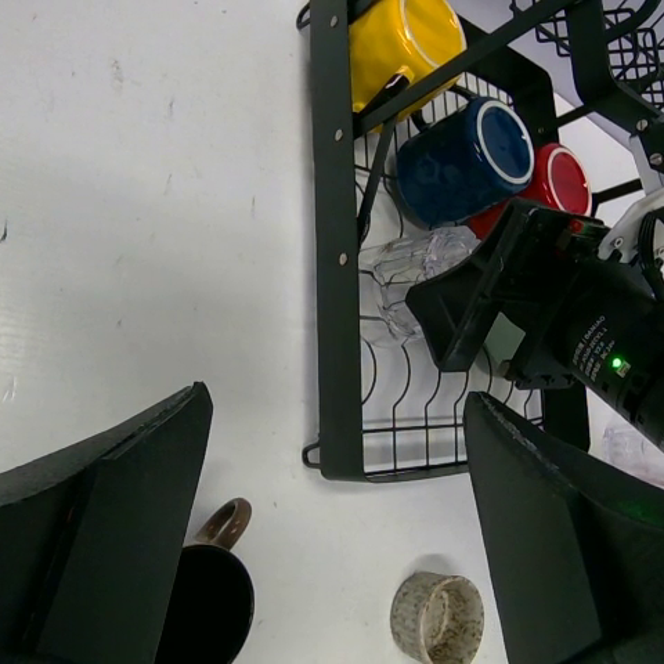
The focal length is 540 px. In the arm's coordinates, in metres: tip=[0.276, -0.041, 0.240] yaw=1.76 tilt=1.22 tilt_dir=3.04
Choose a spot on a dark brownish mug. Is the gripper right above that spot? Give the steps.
Dark brownish mug: at (210, 609)
Going straight down, the gripper lands at: (116, 432)
Gap right in the picture ~ 0.040 m
Gap up in the picture ~ -0.092 m
Picture right, in the arm's axes = (cos(yaw), sin(yaw)) = (cos(1.76), sin(1.76)) = (-0.188, 0.982)
Picture up, in the arm's axes = (-sin(yaw), cos(yaw)) = (-0.982, -0.188)
Move = gap right * picture right + gap up * picture up = 0.040 * (-0.188, 0.982) + (-0.092) * (-0.982, -0.188) = (0.083, 0.057) m
Goal = tip + move = (0.276, -0.041) + (0.083, 0.057) = (0.359, 0.016) m
Distance to move = sqrt(0.083**2 + 0.057**2) = 0.101 m
Lined up (within 0.02 m)? 0.101 >= 0.02, so no
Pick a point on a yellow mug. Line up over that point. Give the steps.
Yellow mug: at (407, 38)
Going straight down, the gripper lands at: (116, 432)
Gap right in the picture ~ 0.131 m
Gap up in the picture ~ 0.273 m
Picture right, in the arm's axes = (cos(yaw), sin(yaw)) = (cos(1.76), sin(1.76)) = (-0.188, 0.982)
Picture up, in the arm's axes = (-sin(yaw), cos(yaw)) = (-0.982, -0.188)
Move = gap right * picture right + gap up * picture up = 0.131 * (-0.188, 0.982) + 0.273 * (-0.982, -0.188) = (-0.293, 0.077) m
Goal = tip + move = (0.276, -0.041) + (-0.293, 0.077) = (-0.017, 0.036) m
Distance to move = sqrt((-0.293)**2 + 0.077**2) = 0.303 m
Already lined up (within 0.02 m)? 0.303 >= 0.02, so no
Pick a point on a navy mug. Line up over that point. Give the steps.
Navy mug: at (468, 162)
Going straight down, the gripper lands at: (116, 432)
Gap right in the picture ~ 0.209 m
Gap up in the picture ~ 0.213 m
Picture right, in the arm's axes = (cos(yaw), sin(yaw)) = (cos(1.76), sin(1.76)) = (-0.188, 0.982)
Picture up, in the arm's axes = (-sin(yaw), cos(yaw)) = (-0.982, -0.188)
Move = gap right * picture right + gap up * picture up = 0.209 * (-0.188, 0.982) + 0.213 * (-0.982, -0.188) = (-0.248, 0.165) m
Goal = tip + move = (0.276, -0.041) + (-0.248, 0.165) = (0.028, 0.124) m
Distance to move = sqrt((-0.248)**2 + 0.165**2) = 0.298 m
Already lined up (within 0.02 m)? 0.298 >= 0.02, so no
